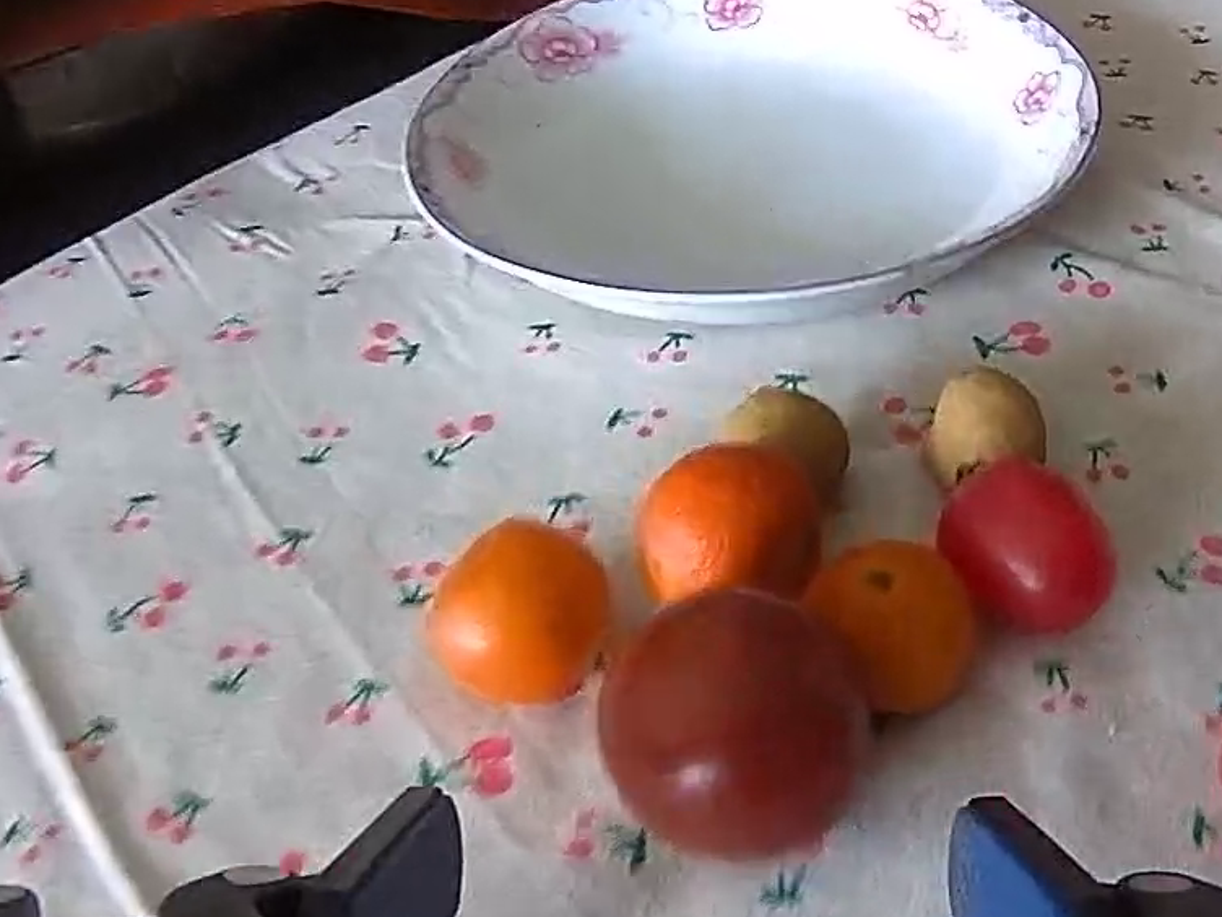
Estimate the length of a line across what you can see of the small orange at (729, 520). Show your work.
Real size ≈ 3.2 cm
Endpoints: (635, 527), (820, 515)
Size in the image = √((820 − 635)² + (527 − 515)²) = 185 px
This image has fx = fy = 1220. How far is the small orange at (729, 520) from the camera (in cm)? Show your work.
Depth = focal length × real size ÷ size in the image = 1220 × 3.2 ÷ 185 = 21.1 cm
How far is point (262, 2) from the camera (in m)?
0.38
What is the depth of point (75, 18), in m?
0.37
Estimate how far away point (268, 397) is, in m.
0.28
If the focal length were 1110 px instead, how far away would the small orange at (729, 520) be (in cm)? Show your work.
Depth = focal length × real size ÷ size in the image = 1110 × 3.2 ÷ 185 = 19.2 cm
